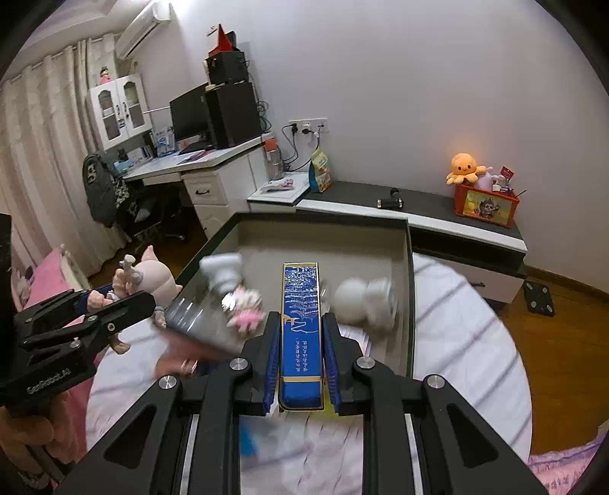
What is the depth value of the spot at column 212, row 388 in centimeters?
Depth: 6.2 cm.
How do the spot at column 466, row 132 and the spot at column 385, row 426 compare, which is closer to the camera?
The spot at column 385, row 426.
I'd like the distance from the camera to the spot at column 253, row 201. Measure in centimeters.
125.4 cm or so.
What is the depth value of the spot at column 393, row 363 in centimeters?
About 20.4 cm.
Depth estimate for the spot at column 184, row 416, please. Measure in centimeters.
5.7 cm from the camera.
